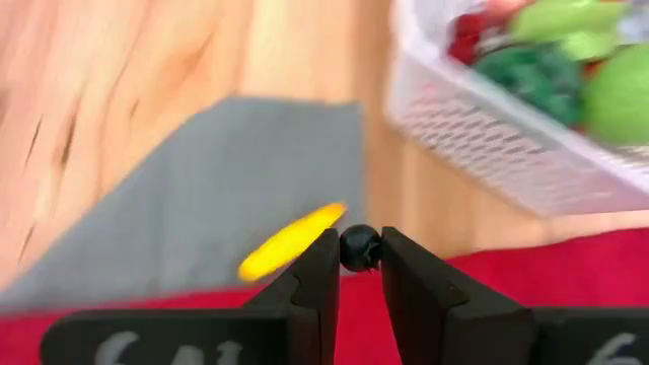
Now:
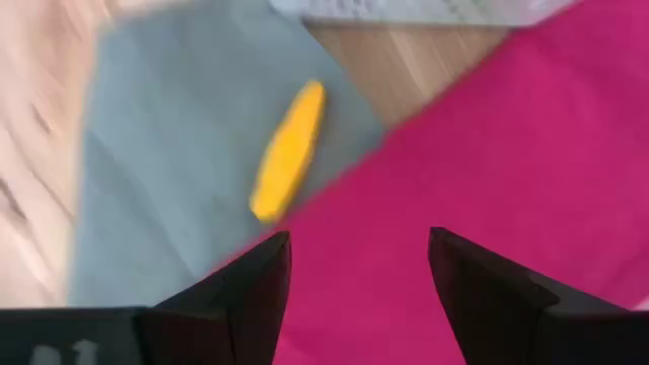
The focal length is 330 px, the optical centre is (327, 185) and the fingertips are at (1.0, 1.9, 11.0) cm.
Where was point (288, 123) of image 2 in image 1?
[306, 222]
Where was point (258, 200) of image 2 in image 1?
[250, 263]
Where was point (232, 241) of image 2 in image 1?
[209, 283]
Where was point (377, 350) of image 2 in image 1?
out of view
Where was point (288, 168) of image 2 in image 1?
[292, 249]
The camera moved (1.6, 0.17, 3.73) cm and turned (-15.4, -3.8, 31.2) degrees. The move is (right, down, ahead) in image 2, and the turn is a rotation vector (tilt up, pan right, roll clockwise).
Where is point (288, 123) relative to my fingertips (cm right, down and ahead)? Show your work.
Same point in image 1: (306, 222)
Lens distortion: small
Corrected for the turn = (306, 222) rotated by (15.4, 3.8, -31.2) degrees = (325, 137)
Disparity in x = 325 - 288 = 37 px
Pixels from centre = 325 - 327 = -2 px
Depth = (focal length * move right - pixels from centre * move ahead) / disparity = (330 * 1.6 - (-2) * 3.73) / 37 = (528 - (-7.46)) / 37 = 535.46 / 37 = 14.5 cm
Right of the camera = (x - centre x) * depth / focal length = (288 - 327) * 14.5 / 330 = -1.7 cm
Down from the camera = (y - centre y) * depth / focal length = (123 - 185) * 14.5 / 330 = -2.7 cm
Offset = (right, down, depth) - fingertips = (-1.7, -2.7, 14.5) - (1.0, 1.9, 11.0) = (-2.7, -4.6, 3.5) cm
Between the fingers? no
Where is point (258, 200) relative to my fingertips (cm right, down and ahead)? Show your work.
Same point in image 1: (250, 263)
Lens distortion: small
Corrected for the turn = (250, 263) rotated by (15.4, 3.8, -31.2) degrees = (300, 198)
Disparity in x = 300 - 258 = 42 px
Pixels from centre = 300 - 327 = -27 px
Depth = (focal length * move right - pixels from centre * move ahead) / disparity = (330 * 1.6 - (-27) * 3.73) / 42 = (528 - (-100.71)) / 42 = 628.71 / 42 = 15.0 cm
Right of the camera = (x - centre x) * depth / focal length = (258 - 327) * 15.0 / 330 = -3.1 cm
Down from the camera = (y - centre y) * depth / focal length = (200 - 185) * 15.0 / 330 = 0.7 cm
Offset = (right, down, depth) - fingertips = (-3.1, 0.7, 15.0) - (1.0, 1.9, 11.0) = (-4.1, -1.2, 4.0) cm
Between the fingers? no
